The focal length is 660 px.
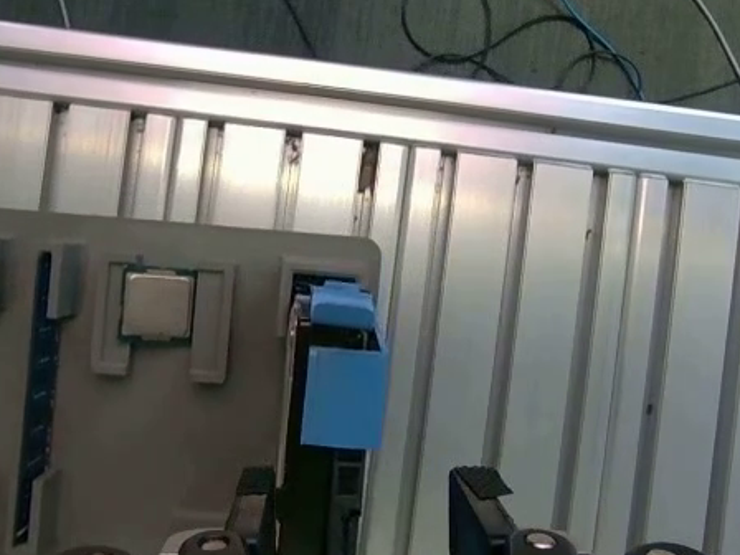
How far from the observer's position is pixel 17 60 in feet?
1.049

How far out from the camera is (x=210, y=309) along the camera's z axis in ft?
1.028

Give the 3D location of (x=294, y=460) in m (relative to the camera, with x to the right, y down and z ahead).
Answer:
(-0.020, 0.049, 0.179)

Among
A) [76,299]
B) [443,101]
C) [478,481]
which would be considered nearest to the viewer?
[478,481]

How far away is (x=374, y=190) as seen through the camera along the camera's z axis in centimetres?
33.6

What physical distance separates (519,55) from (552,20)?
0.089 metres

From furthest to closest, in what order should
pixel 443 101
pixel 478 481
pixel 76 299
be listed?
pixel 443 101 > pixel 76 299 > pixel 478 481

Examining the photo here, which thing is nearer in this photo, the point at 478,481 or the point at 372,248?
the point at 478,481

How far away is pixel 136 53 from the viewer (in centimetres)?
32.0

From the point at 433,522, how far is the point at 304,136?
20.7 cm

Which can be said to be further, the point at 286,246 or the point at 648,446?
the point at 648,446

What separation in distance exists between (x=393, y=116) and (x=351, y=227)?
6.1 centimetres

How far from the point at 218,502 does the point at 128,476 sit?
0.152ft

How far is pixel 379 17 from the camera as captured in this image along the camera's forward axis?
1.176m

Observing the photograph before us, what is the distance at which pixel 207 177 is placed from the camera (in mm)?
330

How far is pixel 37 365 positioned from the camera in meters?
0.294

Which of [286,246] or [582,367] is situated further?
[582,367]

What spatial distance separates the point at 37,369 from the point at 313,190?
0.513 ft

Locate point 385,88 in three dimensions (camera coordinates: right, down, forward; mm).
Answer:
(8, -97, 332)

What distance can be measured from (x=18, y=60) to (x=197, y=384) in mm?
191

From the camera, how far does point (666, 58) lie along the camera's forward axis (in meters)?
1.226

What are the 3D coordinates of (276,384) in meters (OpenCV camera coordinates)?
(-0.046, 0.052, 0.322)

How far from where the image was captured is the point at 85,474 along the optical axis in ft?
1.040
